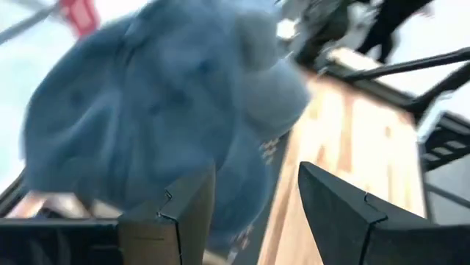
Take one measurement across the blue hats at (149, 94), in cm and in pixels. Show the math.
Actual size ≈ 25.8 cm
Opposite edges: (55, 66), (282, 134)
Apparent size = √((282 − 55)² + (134 − 66)²) = 237 px
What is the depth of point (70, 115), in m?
0.162
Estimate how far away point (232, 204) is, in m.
0.234
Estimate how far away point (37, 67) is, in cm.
134.7
